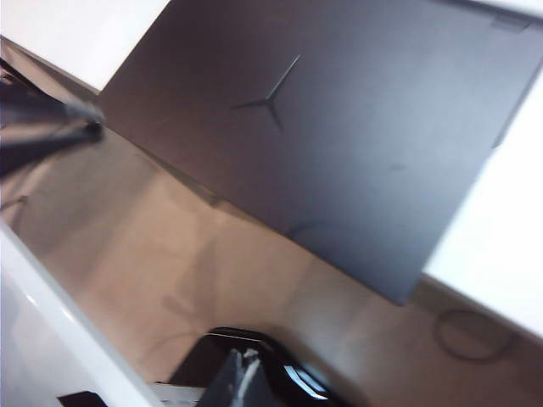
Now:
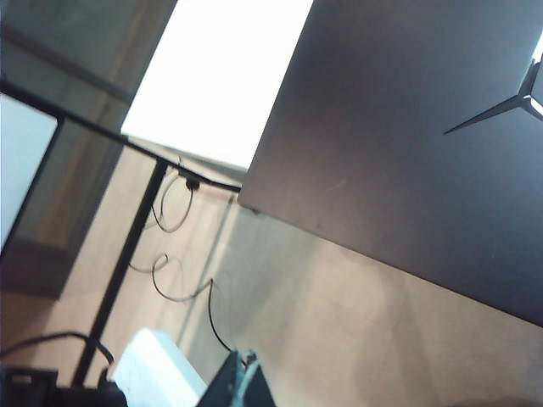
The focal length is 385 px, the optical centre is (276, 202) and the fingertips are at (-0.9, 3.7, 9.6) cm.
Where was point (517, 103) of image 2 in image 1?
[266, 103]
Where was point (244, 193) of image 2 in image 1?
[96, 105]
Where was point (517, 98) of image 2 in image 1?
[266, 101]
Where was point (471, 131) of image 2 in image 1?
[243, 111]
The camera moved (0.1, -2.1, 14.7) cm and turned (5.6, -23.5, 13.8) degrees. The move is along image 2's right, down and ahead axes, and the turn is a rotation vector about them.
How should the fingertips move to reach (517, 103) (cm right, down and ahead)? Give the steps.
Same point in image 1: (266, 103)
Lens distortion: small
Without the rotation = (266, 103) rotated by (-5.6, 23.5, -13.8) degrees = (408, 123)
Parallax in x = 408 - 517 = -109 px
Pixels from centre = 408 - 276 = 132 px
Depth = (focal length × move right - pixels from centre × move ahead) / parallax = (385 × 0.1 - 132 × 14.7) / (-109) = (38.5 - 1940.4) / (-109) = -1901.9 / (-109) = 17.4 cm
Right of the camera = (x - centre x) × depth / focal length = (517 - 276) × 17.4 / 385 = 10.9 cm
Down from the camera = (y - centre y) × depth / focal length = (103 - 202) × 17.4 / 385 = -4.5 cm
From the fingertips = (right, down, depth) - fingertips = (10.9, -4.5, 17.4) - (-0.9, 3.7, 9.6) = (11.8, -8.2, 7.8) cm
Between the fingers? no
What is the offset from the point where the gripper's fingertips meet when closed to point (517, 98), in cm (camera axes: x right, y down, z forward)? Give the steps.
Same point in image 1: (266, 101)
Lens distortion: small
Without the rotation = (266, 101) rotated by (-5.6, 23.5, -13.8) degrees = (407, 121)
Parallax in x = 407 - 517 = -110 px
Pixels from centre = 407 - 276 = 131 px
Depth = (focal length × move right - pixels from centre × move ahead) / parallax = (385 × 0.1 - 131 × 14.7) / (-110) = (38.5 - 1925.7) / (-110) = -1887.2 / (-110) = 17.2 cm
Right of the camera = (x - centre x) × depth / focal length = (517 - 276) × 17.2 / 385 = 10.8 cm
Down from the camera = (y - centre y) × depth / focal length = (98 - 202) × 17.2 / 385 = -4.6 cm
From the fingertips = (right, down, depth) - fingertips = (10.8, -4.6, 17.2) - (-0.9, 3.7, 9.6) = (11.7, -8.3, 7.6) cm
Between the fingers? no
